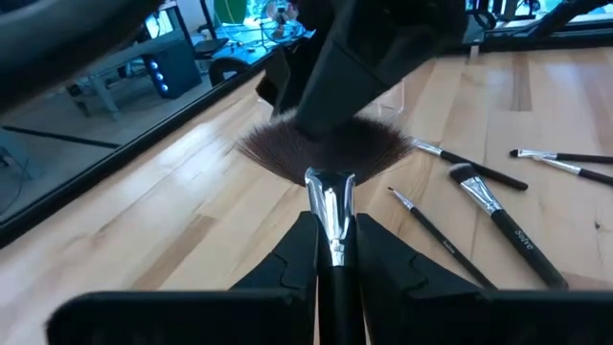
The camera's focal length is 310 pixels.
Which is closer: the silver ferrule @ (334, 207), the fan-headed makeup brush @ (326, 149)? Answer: the silver ferrule
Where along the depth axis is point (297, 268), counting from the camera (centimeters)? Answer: about 6.7cm
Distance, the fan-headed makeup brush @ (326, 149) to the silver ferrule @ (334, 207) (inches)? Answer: about 1.5in
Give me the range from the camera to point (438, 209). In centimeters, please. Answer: about 27.0cm
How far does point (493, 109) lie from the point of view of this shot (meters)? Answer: about 0.383m
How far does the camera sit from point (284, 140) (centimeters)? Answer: about 14.0cm
